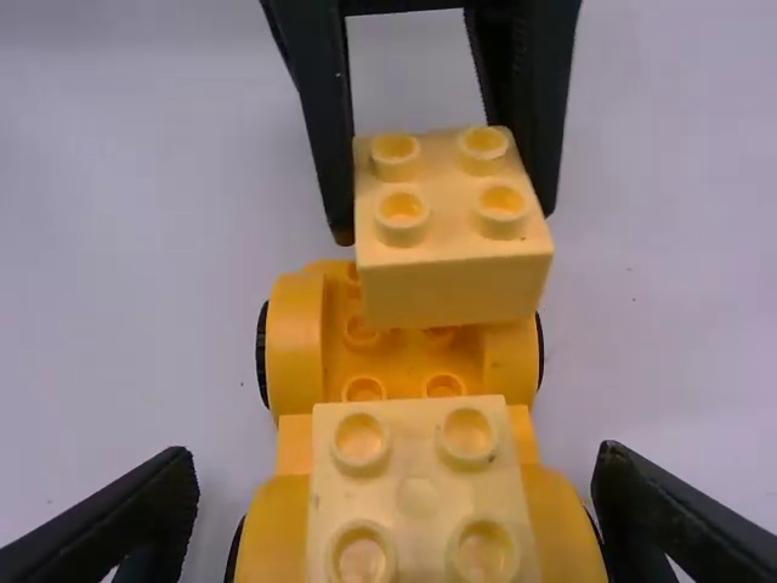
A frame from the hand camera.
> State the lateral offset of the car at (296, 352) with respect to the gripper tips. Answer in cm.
2 left
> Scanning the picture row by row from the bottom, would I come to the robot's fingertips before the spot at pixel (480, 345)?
yes
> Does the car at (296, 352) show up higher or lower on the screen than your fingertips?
higher
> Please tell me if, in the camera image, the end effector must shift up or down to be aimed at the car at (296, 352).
up
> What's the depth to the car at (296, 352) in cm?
10
